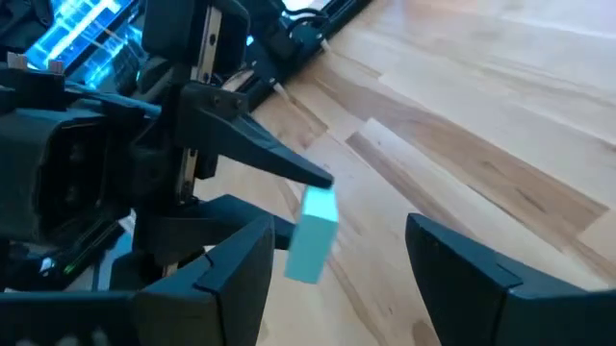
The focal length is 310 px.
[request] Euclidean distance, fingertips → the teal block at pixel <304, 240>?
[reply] ~2.1 cm
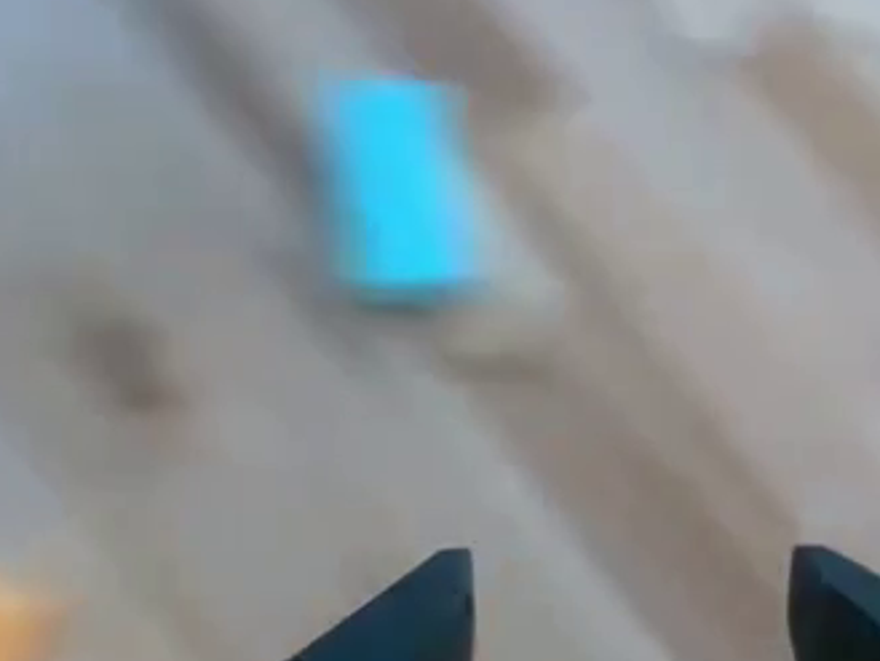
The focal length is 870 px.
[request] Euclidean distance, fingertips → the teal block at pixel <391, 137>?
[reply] ~17.4 cm
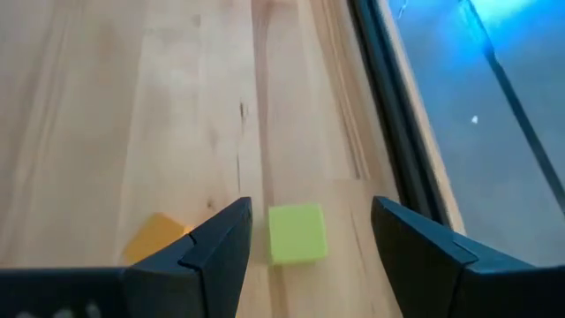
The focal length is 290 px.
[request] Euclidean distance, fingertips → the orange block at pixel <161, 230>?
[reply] ~9.5 cm
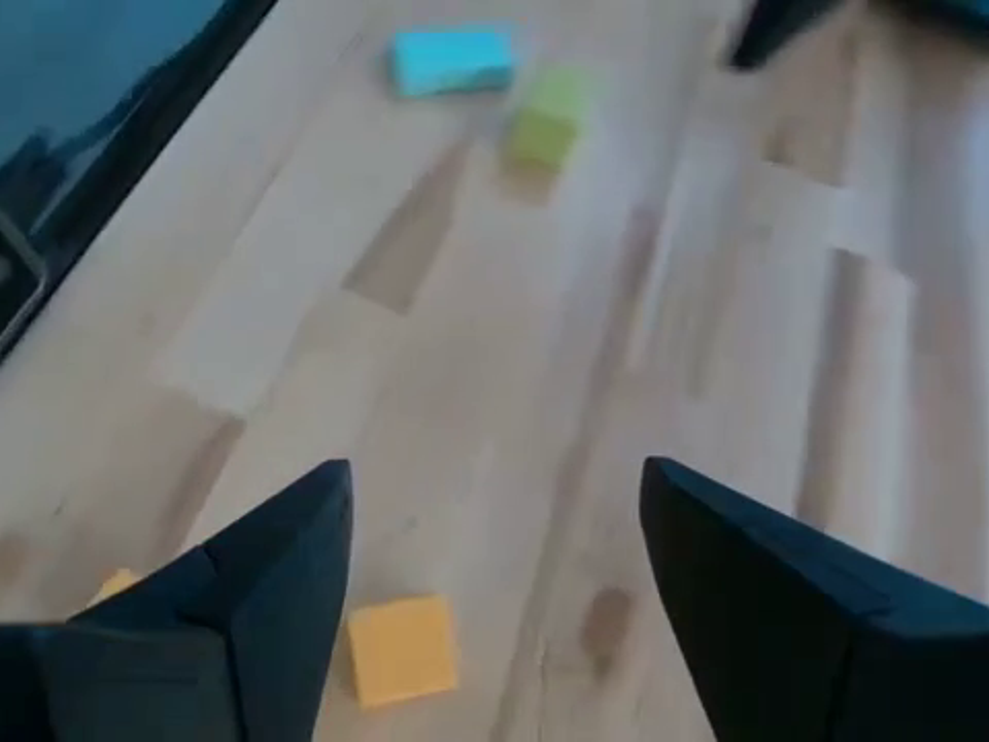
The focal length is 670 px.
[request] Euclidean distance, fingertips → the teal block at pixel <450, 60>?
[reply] ~27.9 cm
